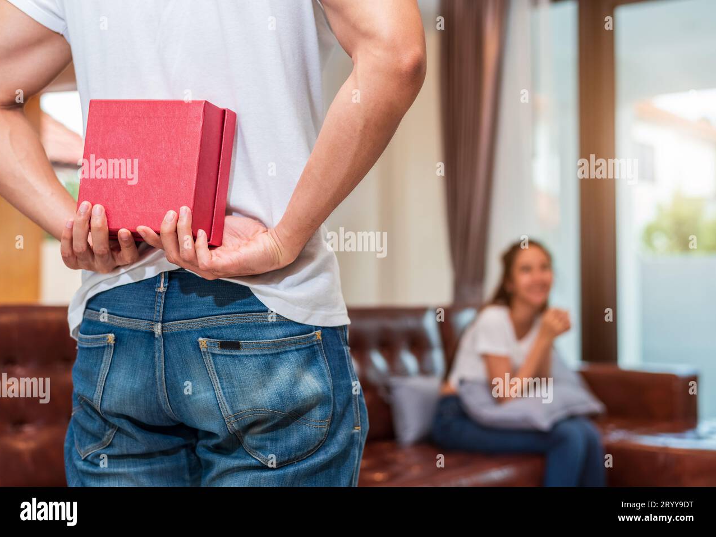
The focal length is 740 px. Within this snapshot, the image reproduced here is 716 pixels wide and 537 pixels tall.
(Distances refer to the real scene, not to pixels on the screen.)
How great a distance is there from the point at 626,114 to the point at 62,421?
3607 millimetres

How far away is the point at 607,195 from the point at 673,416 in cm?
153

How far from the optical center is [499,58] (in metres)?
4.58

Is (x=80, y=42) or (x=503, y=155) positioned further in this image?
(x=503, y=155)

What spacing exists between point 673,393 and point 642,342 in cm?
109

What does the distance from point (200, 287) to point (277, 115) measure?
0.20 metres

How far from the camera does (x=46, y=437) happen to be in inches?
88.0

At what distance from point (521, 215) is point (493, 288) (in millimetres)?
472

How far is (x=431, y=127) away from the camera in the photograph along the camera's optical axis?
496cm

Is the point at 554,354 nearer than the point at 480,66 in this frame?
Yes

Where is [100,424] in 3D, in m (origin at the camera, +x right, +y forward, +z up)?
(-0.28, 0.81, -0.17)

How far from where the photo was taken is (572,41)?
4631 mm

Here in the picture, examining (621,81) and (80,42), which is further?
(621,81)

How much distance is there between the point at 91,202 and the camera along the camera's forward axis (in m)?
0.79

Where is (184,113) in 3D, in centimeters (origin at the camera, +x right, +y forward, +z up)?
(-18, 77, 16)

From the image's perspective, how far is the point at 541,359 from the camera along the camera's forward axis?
3058mm

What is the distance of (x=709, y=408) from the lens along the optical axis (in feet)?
13.9

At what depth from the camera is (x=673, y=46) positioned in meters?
4.36

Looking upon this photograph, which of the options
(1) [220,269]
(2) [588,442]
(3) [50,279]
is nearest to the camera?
(1) [220,269]

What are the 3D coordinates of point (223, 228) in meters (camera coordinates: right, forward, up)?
(-0.14, 0.79, 0.04)

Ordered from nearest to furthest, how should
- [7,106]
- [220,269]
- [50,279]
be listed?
[220,269], [7,106], [50,279]

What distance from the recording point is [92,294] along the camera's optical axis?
836 millimetres

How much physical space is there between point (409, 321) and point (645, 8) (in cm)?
254
